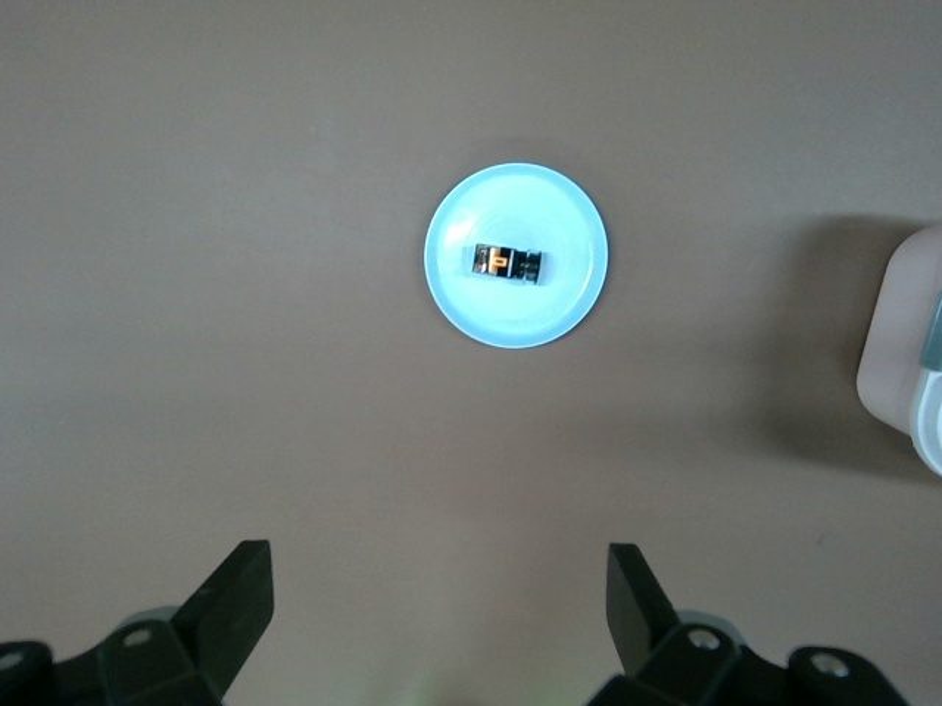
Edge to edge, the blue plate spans 186mm.
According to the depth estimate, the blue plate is 580mm from the camera.
